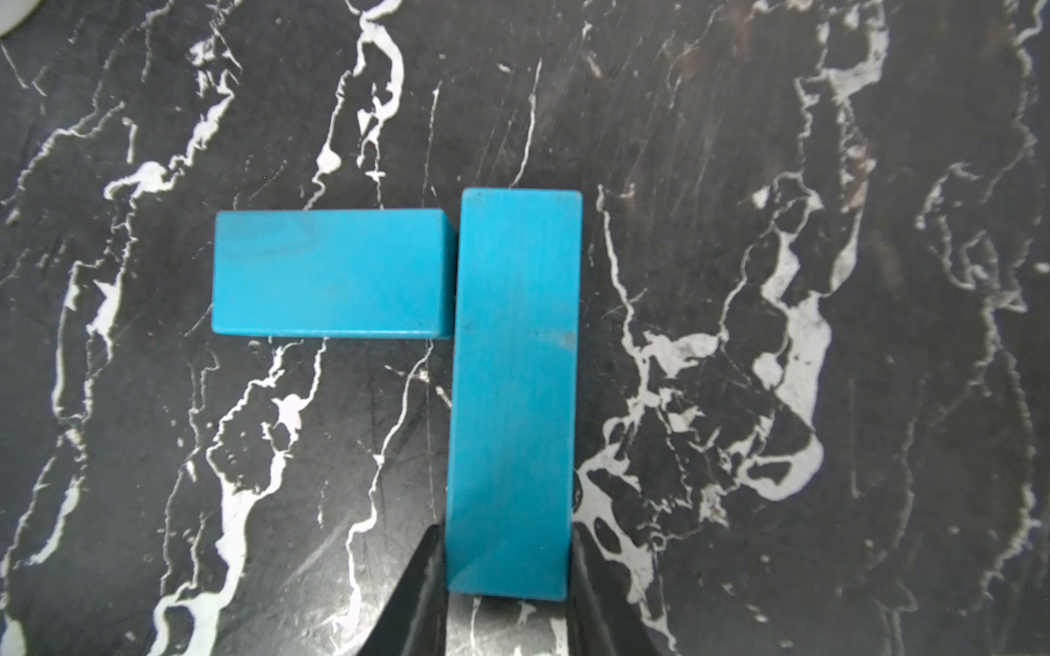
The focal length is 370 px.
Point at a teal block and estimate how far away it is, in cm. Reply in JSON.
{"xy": [508, 515], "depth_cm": 7.9}
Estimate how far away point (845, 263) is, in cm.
9.5
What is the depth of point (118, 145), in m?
0.11
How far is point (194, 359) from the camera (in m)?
0.10
